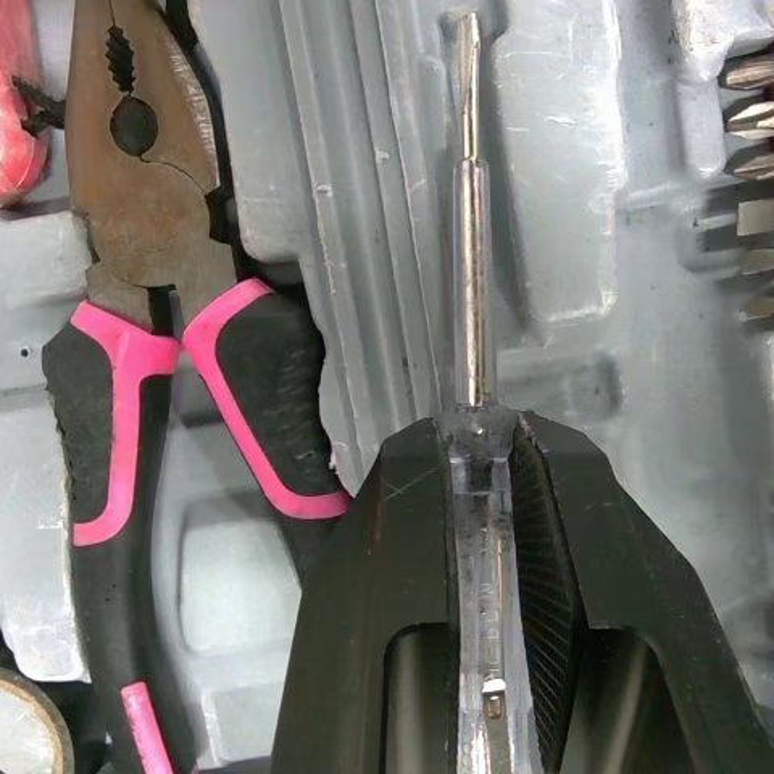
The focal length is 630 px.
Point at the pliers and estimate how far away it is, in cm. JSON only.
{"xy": [145, 165], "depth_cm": 10.7}
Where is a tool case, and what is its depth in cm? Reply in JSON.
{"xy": [726, 418], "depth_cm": 11.5}
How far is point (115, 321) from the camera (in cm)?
10.8
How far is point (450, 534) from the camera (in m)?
0.069
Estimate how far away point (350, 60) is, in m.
0.107
